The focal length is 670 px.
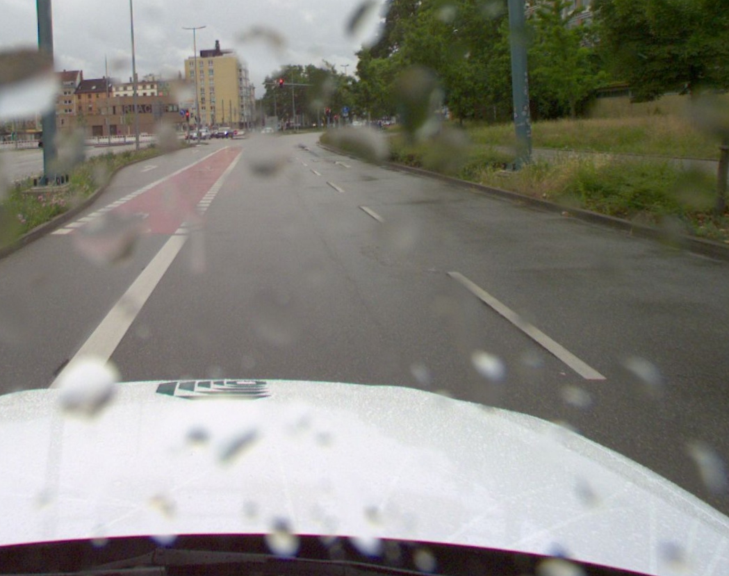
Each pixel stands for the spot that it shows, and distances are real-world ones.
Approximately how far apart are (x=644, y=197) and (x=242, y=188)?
9.61 metres

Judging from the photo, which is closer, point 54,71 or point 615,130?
point 54,71

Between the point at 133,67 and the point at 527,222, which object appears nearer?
the point at 527,222

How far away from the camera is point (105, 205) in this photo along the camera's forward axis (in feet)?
44.5

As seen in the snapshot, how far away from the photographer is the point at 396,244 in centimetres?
899

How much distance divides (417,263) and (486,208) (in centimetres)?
543

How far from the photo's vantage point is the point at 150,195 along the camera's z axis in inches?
606

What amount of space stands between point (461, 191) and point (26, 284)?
36.9ft

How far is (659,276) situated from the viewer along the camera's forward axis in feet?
24.2

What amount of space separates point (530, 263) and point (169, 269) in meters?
3.87

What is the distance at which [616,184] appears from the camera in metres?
12.0

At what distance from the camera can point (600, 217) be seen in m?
11.0

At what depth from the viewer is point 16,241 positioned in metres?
8.31

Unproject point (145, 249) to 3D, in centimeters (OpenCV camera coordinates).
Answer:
(-276, -40, 832)

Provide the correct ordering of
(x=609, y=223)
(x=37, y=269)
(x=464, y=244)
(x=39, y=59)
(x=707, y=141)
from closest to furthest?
(x=37, y=269) → (x=464, y=244) → (x=609, y=223) → (x=39, y=59) → (x=707, y=141)

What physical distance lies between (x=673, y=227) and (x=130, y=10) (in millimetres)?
35422

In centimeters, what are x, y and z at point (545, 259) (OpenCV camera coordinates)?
(187, -36, 819)

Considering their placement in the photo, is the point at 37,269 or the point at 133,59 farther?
the point at 133,59

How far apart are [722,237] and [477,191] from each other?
7184 millimetres

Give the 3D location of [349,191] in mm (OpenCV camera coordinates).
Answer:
(-405, -2217, 16275)

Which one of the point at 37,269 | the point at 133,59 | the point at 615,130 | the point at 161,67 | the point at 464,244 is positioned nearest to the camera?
the point at 37,269

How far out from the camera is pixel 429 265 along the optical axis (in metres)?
7.77

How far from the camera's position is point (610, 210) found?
37.3ft
